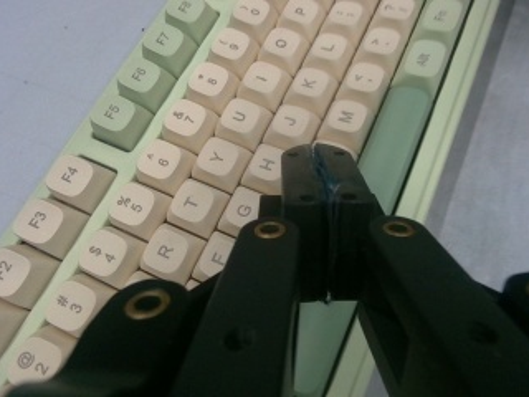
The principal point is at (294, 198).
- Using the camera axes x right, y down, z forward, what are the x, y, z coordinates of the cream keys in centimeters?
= (-2.9, -1.6, 13.3)
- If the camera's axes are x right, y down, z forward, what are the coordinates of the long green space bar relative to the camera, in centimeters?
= (3.6, -2.5, 13.1)
